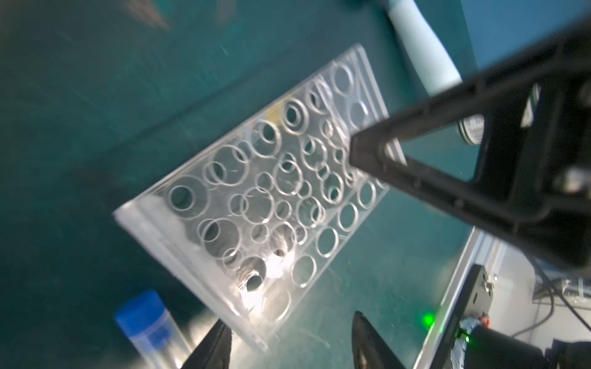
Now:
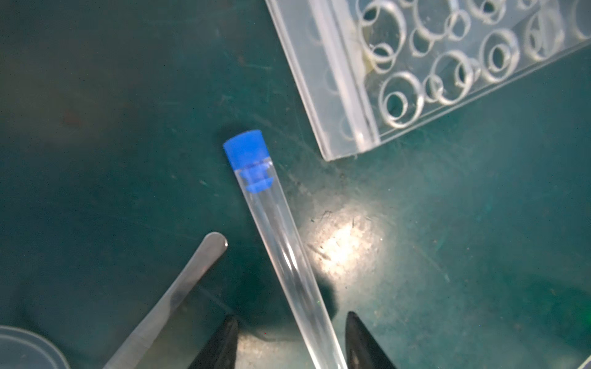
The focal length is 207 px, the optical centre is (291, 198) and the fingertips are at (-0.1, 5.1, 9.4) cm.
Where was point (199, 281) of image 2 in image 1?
out of view
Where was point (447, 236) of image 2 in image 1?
[323, 314]
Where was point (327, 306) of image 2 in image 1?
out of view
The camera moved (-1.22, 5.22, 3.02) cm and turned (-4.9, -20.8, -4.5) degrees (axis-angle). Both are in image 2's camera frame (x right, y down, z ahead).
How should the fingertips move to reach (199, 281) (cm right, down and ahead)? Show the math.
In image 1: out of view, so can't triangulate
Estimated depth ≈ 9.3 cm
Right of the camera ≈ -4.1 cm
Down from the camera ≈ 3.5 cm
Offset = (right, down, depth) - fingertips = (-4.1, 3.5, 9.3) - (-0.1, 5.1, 9.4) = (-4.0, -1.6, -0.1) cm
Between the fingers? maybe
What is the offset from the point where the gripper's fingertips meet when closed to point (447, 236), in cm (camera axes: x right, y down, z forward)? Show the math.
In image 1: (323, 314)
Lens distortion: small, but non-square pixels can throw off triangulation
Estimated depth ≈ 11.3 cm
Right of the camera ≈ 8.5 cm
Down from the camera ≈ 1.9 cm
Offset = (right, down, depth) - fingertips = (8.5, 1.9, 11.3) - (-0.1, 5.1, 9.4) = (8.6, -3.2, 1.9) cm
Between the fingers? no
